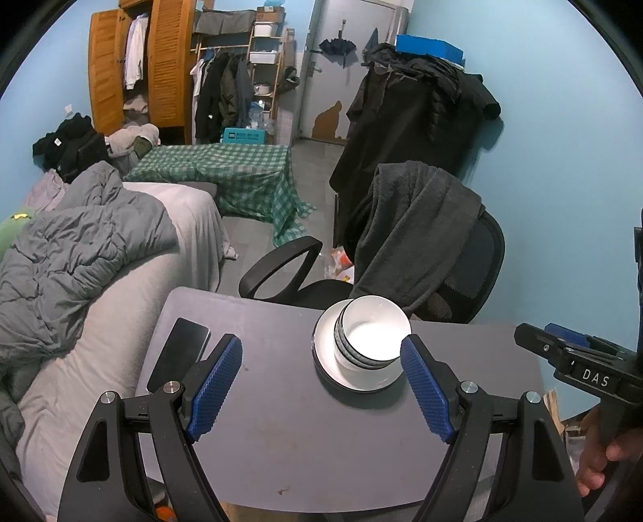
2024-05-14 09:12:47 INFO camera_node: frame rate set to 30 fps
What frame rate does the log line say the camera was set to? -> The camera was set to 30 fps.
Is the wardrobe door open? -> Yes, it's open.
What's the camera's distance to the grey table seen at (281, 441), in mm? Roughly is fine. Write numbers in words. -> Three hundred one millimetres
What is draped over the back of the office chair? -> A dark grey cloth or garment.
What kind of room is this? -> A cluttered bedroom.
